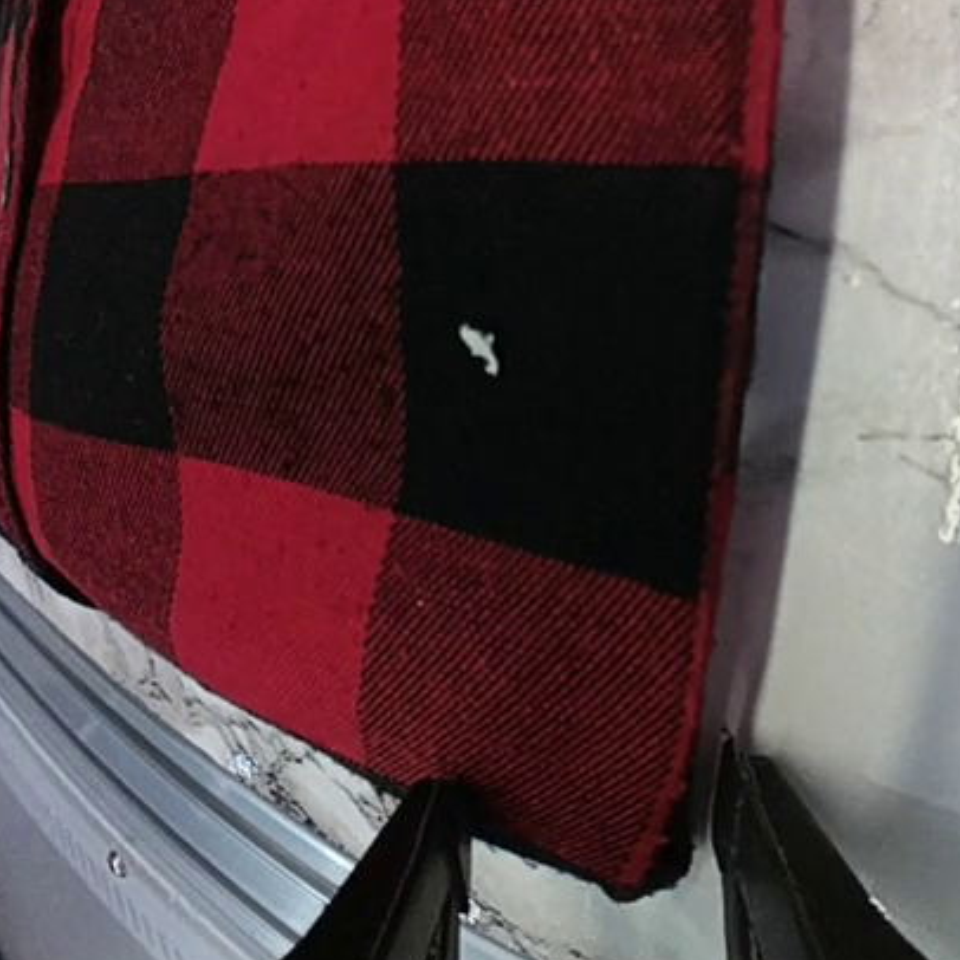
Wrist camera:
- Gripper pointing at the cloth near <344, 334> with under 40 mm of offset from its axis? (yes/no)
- No.
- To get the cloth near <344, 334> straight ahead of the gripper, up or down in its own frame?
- Up.
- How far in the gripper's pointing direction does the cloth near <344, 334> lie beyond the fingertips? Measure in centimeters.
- About 2.2 cm.
